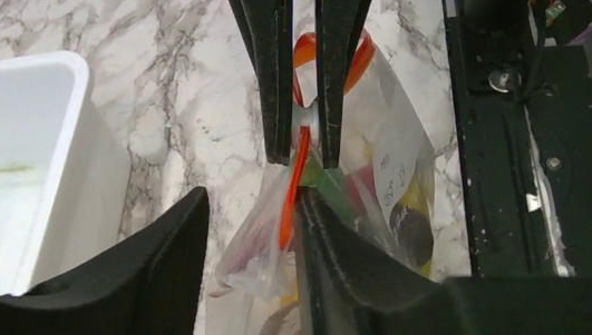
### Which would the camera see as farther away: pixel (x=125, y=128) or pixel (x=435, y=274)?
pixel (x=125, y=128)

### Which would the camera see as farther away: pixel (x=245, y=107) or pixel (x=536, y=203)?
pixel (x=245, y=107)

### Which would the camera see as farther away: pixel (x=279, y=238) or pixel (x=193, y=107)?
pixel (x=193, y=107)

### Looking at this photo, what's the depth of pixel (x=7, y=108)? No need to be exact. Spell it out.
forty-seven centimetres

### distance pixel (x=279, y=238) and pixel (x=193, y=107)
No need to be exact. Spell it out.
forty-two centimetres

